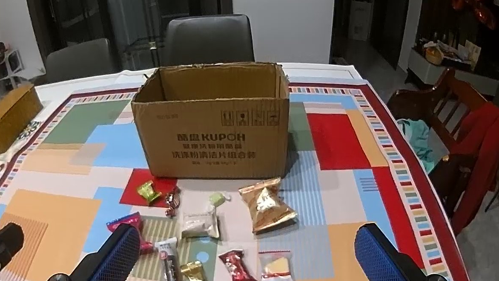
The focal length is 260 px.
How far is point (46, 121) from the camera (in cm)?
63.9
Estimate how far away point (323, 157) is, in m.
0.478
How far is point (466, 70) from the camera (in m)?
1.767
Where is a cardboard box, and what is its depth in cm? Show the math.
Pixel: (206, 121)
Endpoints: (134, 120), (288, 120)
Size in pixels = 288 - 134 = 154 px
Actual size ~ 22.8 cm
Depth = focal length * actual size / size in pixels = 260 * 22.8 / 154 = 38.5 cm
